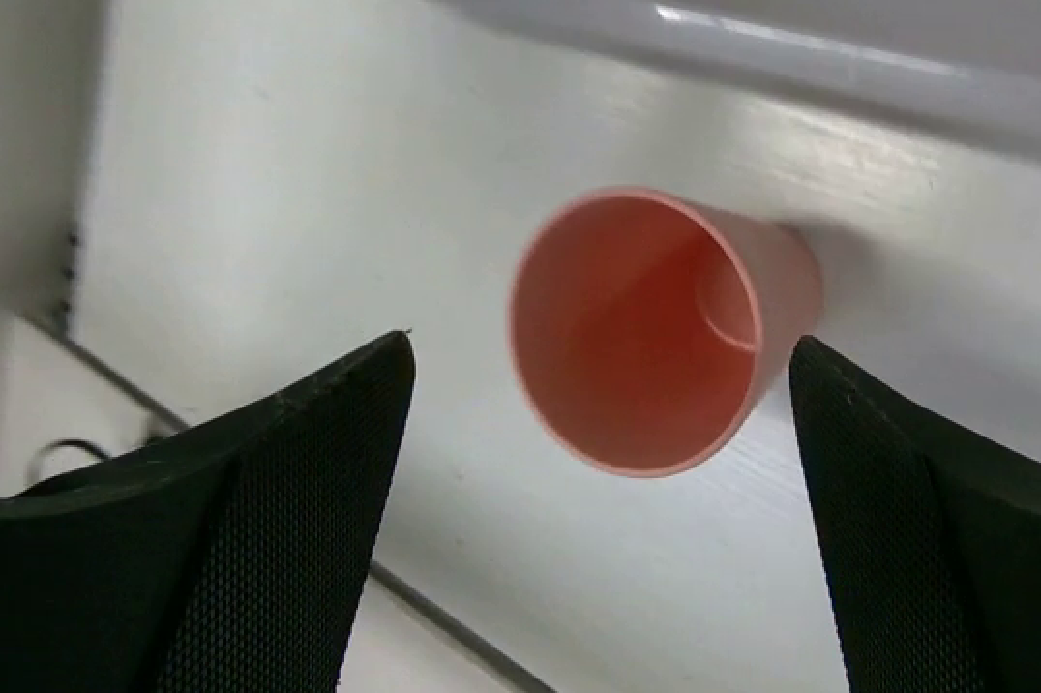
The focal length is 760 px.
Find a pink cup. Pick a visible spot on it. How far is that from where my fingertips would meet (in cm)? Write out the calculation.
Where the fingertips would meet: at (598, 351), depth ≈ 14.9 cm
Pink cup: at (660, 308), depth ≈ 32.0 cm
Forward = object depth - fingertip depth = 32.0 - 14.9 = 17.1 cm
Right of the fingertips ≈ 1.9 cm
Down from the fingertips ≈ 0.4 cm
Straight-line distance = sqrt(forward^2 + right^2 + down^2) = sqrt(17.1^2 + 1.9^2 + 0.4^2) = 17.2 cm
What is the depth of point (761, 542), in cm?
34.7
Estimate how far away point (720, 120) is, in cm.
34.3
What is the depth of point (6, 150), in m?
0.577
